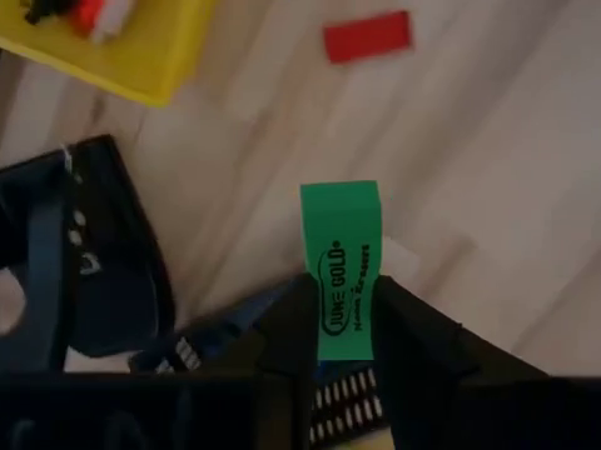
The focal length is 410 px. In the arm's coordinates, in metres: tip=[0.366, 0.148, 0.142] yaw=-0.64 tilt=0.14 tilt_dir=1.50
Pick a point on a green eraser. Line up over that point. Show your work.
Green eraser: at (341, 270)
Going straight down, the gripper lands at: (350, 299)
Offset right in the image ≈ -0.003 m
Offset up in the image ≈ 0.011 m
Image right, in the arm's axes = (cos(yaw), sin(yaw)) = (cos(-0.64), sin(-0.64)) = (0.802, -0.597)
Image up, in the arm's axes = (-sin(yaw), cos(yaw)) = (0.597, 0.802)
Move = offset right × image right + offset up × image up = -0.003 × (0.802, -0.597) + 0.011 × (0.597, 0.802) = (0.004, 0.011) m
Target = tip + move = (0.366, 0.148) + (0.004, 0.011) = (0.370, 0.159) m
Distance to move = √(0.004² + 0.011²) = 0.012 m
Already lined up (within 0.02 m)? 0.012 < 0.02, so yes
